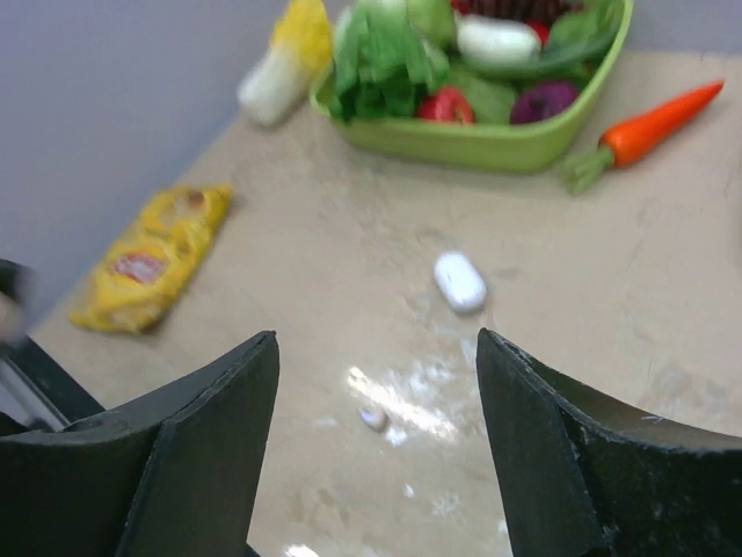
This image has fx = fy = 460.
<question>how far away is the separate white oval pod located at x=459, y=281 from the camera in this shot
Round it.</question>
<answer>17 in</answer>
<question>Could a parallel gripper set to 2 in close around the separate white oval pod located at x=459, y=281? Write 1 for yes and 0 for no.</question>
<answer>1</answer>
